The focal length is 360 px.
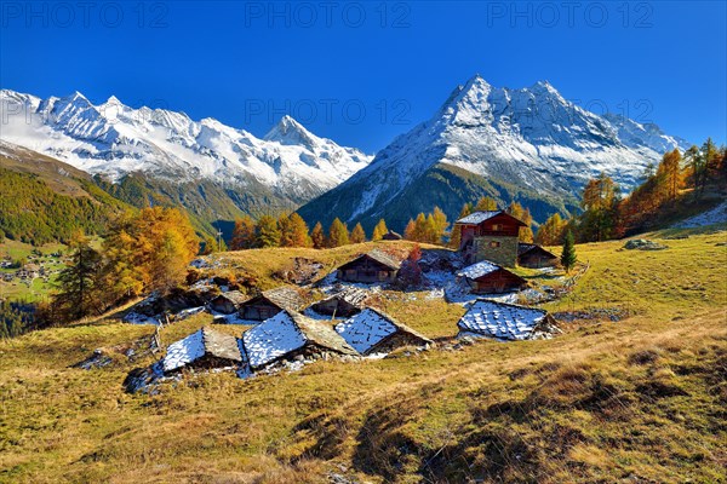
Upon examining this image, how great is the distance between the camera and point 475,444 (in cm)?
1116

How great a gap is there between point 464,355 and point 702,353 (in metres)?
14.8

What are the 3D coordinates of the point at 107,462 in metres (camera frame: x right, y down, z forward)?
(-10.48, 9.04, 14.89)

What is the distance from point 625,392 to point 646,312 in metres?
29.2

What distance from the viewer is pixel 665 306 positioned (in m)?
35.6

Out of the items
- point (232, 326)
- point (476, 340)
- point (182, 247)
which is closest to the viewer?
point (476, 340)

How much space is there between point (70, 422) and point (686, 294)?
53281mm

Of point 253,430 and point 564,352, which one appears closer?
point 253,430

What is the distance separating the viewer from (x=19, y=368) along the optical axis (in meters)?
29.9

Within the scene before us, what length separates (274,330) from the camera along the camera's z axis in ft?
103

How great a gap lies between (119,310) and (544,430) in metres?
55.0

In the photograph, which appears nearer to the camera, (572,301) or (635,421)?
(635,421)

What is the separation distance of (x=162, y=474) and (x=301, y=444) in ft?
15.5

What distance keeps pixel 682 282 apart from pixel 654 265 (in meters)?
8.51

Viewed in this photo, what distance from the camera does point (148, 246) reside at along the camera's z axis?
55219 millimetres

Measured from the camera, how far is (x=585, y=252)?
66500 millimetres

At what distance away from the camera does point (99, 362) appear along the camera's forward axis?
30.3 m

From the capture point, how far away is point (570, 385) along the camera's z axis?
1287 cm

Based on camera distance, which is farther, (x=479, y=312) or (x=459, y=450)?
(x=479, y=312)

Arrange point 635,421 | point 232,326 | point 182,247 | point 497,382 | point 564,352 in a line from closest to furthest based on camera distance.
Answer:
point 635,421, point 497,382, point 564,352, point 232,326, point 182,247

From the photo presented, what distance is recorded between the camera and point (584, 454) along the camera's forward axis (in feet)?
30.5

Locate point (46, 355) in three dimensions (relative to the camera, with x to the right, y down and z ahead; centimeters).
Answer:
(-2917, 1043, 3353)

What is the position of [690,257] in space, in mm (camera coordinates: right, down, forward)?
(45381, 2105, 50625)
